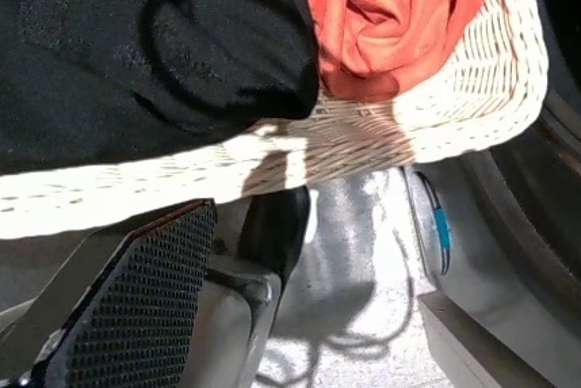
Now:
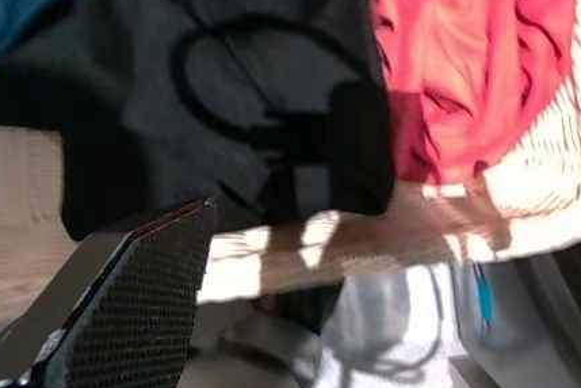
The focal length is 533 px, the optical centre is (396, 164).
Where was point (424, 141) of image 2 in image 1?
[353, 53]
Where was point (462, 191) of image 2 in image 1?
[398, 104]
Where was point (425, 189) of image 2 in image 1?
[360, 103]
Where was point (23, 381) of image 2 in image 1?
on the gripper
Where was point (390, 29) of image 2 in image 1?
out of view
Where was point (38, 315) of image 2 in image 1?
on the gripper
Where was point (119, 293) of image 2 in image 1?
on the gripper
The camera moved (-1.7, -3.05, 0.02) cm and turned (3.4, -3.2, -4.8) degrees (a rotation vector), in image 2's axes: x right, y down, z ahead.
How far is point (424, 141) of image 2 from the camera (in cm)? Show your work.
In image 1: (353, 53)
Lens distortion: small
Corrected for the turn = (353, 53) rotated by (-3.4, 3.2, 4.8) degrees = (391, 84)
Parallax in y = 84 - 141 = -57 px
Pixels from centre = 84 - 164 = -80 px
Depth = (focal length × move down - pixels from centre × move ahead) / parallax = (533 × (-3.05) - (-80) × 0.02) / (-57) = (-1625.65 - (-1.6)) / (-57) = -1624.05 / (-57) = 28.5 cm
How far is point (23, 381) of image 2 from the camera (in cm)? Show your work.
In image 1: it moves with the camera, so can't triangulate
Estimated depth ≈ 5.6 cm
